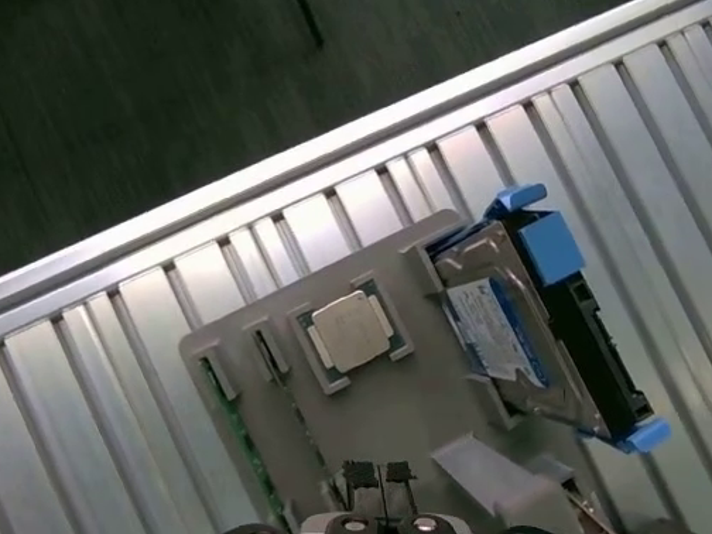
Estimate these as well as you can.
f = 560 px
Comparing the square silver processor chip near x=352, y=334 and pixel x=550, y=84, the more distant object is pixel x=550, y=84.
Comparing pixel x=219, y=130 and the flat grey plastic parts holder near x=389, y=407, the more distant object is pixel x=219, y=130.
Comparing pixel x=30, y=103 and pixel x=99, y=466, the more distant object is pixel x=30, y=103.
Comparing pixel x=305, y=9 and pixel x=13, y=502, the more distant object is pixel x=305, y=9.
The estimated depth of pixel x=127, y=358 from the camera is 36 centimeters.
